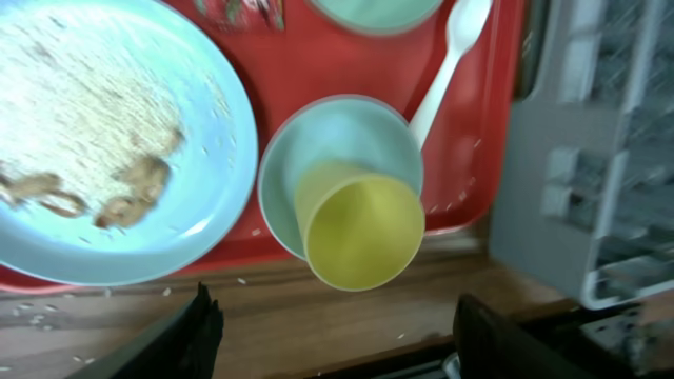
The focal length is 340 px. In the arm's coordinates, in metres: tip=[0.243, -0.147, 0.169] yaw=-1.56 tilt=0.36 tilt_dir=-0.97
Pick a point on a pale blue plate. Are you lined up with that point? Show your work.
Pale blue plate: at (57, 248)
Going straight down, the gripper lands at: (269, 184)
Error right in the image ≈ -0.139 m
Error up in the image ≈ -0.040 m
Image right, in the arm's axes = (cos(yaw), sin(yaw)) = (cos(-1.56), sin(-1.56)) = (0.011, -1.000)
Image up, in the arm's axes = (-sin(yaw), cos(yaw)) = (1.000, 0.011)
Move = error right × image right + error up × image up = -0.139 × (0.011, -1.000) + (-0.040) × (1.000, 0.011) = (-0.042, 0.139) m
New position = tip + move = (0.243, -0.147) + (-0.042, 0.139) = (0.201, -0.008) m
Distance to move = √((-0.042)² + 0.139²) = 0.145 m
Lined up (within 0.02 m)? 0.145 ≥ 0.02, so no
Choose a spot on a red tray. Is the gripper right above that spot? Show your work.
Red tray: at (305, 63)
Going straight down, the gripper lands at: (269, 184)
Error right in the image ≈ 0.033 m
Error up in the image ≈ 0.083 m
Image right, in the arm's axes = (cos(yaw), sin(yaw)) = (cos(-1.56), sin(-1.56)) = (0.011, -1.000)
Image up, in the arm's axes = (-sin(yaw), cos(yaw)) = (1.000, 0.011)
Move = error right × image right + error up × image up = 0.033 × (0.011, -1.000) + 0.083 × (1.000, 0.011) = (0.083, -0.032) m
New position = tip + move = (0.243, -0.147) + (0.083, -0.032) = (0.326, -0.179) m
Distance to move = √(0.083² + (-0.032)²) = 0.089 m
Lined up (within 0.02 m)? 0.089 ≥ 0.02, so no
